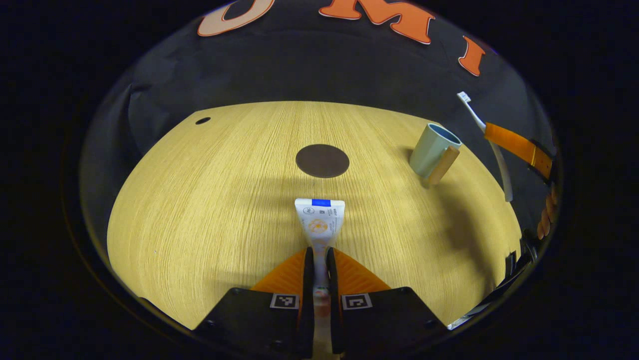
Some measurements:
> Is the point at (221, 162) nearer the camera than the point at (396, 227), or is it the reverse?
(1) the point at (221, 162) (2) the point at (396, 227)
2
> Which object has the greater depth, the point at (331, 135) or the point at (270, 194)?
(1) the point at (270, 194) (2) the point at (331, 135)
2
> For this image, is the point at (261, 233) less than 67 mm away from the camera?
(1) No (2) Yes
1
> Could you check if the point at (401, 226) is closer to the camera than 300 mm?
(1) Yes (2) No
1
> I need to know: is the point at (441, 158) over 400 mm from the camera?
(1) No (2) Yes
1
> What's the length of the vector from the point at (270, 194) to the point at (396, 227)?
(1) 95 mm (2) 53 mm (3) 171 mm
3
